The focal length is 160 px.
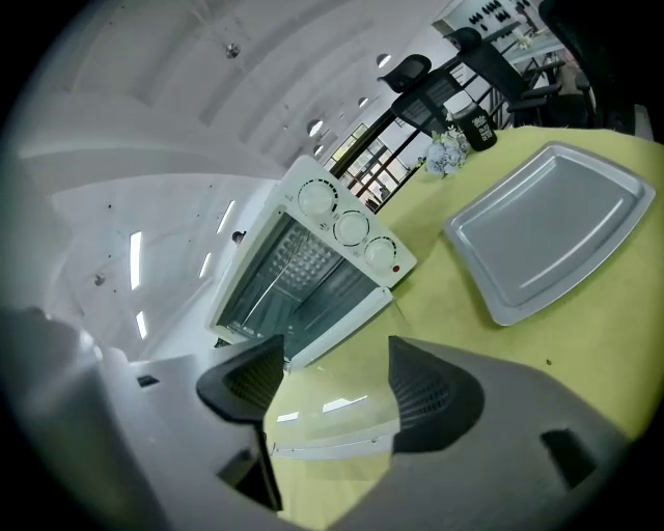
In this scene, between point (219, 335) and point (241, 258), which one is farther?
point (219, 335)

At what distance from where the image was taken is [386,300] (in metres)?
0.259

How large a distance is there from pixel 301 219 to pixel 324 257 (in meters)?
0.309

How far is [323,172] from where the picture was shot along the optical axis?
18.9 cm

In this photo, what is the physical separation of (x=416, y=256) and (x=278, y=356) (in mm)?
307

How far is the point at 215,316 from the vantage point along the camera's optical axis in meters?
0.287

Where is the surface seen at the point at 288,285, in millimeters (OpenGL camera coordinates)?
(-165, -86, -556)

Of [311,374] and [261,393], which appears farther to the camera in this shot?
[311,374]

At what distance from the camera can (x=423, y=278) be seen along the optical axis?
257mm

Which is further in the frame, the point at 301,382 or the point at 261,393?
the point at 301,382

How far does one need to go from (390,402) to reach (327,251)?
428 millimetres

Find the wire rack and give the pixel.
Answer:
(296, 259)

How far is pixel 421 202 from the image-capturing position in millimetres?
390

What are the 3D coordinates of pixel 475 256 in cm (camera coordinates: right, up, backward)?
(21.1, 0.8, -18.7)

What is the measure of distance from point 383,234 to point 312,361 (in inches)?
13.41

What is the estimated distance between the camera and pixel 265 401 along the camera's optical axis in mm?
64

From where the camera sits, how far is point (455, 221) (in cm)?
24.3

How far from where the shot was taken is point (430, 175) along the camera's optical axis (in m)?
0.428
